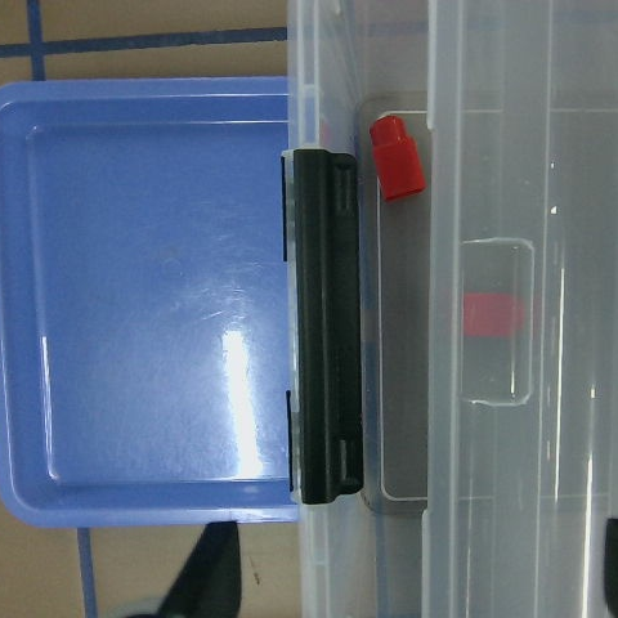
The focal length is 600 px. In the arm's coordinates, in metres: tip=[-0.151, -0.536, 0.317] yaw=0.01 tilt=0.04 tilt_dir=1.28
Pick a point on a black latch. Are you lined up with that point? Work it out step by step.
Black latch: pixel (326, 206)
Spot straight below the gripper: (390, 357)
Offset right in the image ≈ -0.036 m
Offset up in the image ≈ 0.101 m
Image right, in the arm's axes = (cos(yaw), sin(yaw)) = (cos(0.01), sin(0.01)) = (1.000, 0.010)
Image up, in the arm's axes = (-sin(yaw), cos(yaw)) = (-0.010, 1.000)
Move = offset right × image right + offset up × image up = -0.036 × (1.000, 0.010) + 0.101 × (-0.010, 1.000) = (-0.037, 0.101) m
Target = tip + move = (-0.151, -0.536) + (-0.037, 0.101) = (-0.188, -0.435) m
Distance to move = √((-0.037)² + 0.101²) = 0.108 m
Lined up (within 0.02 m)? 0.108 ≥ 0.02, so no
